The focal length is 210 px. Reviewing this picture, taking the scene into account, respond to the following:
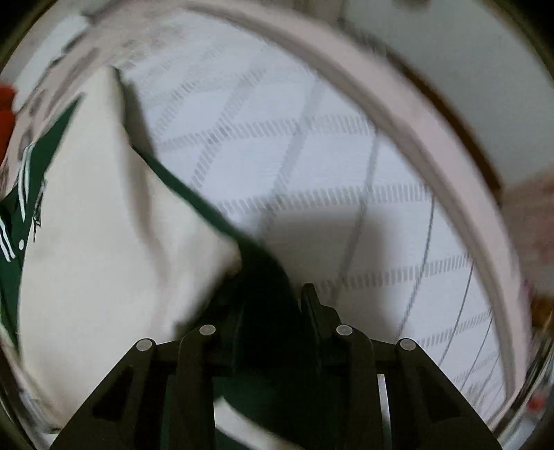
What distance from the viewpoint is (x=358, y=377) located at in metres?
0.047

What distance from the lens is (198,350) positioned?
0.058 metres

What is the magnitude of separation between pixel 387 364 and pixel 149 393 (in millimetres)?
75

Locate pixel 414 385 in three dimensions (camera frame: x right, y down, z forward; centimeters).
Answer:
(3.9, 4.3, 4.0)

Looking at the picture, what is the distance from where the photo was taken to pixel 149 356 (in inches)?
2.06

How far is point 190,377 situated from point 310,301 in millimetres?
65

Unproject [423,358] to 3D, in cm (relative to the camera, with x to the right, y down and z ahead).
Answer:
(4.9, 4.2, 5.0)

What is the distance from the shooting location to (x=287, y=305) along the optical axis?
0.108 m

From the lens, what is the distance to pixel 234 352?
0.062 meters

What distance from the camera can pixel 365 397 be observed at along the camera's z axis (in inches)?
1.54

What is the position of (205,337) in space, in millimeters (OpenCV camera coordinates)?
(-25, 36, 65)

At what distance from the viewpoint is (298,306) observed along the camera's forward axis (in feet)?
0.358

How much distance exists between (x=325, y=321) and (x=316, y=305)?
0.040 ft

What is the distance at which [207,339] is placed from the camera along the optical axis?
0.065 metres

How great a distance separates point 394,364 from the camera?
0.055 metres

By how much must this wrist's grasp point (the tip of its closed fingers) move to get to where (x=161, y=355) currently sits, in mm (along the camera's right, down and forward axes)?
(-41, 5, -73)

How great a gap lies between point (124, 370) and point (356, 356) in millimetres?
74
